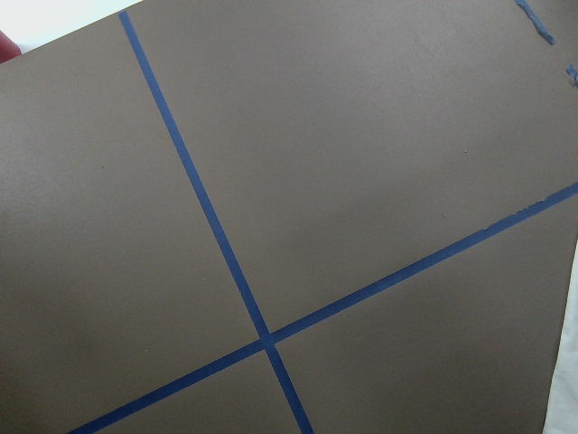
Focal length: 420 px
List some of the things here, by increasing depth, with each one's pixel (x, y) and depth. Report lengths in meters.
- white cloth: [562, 415], 0.364 m
- blue tape: [571, 70], 0.436 m
- blue tape: [538, 24], 0.449 m
- red object: [9, 50], 0.554 m

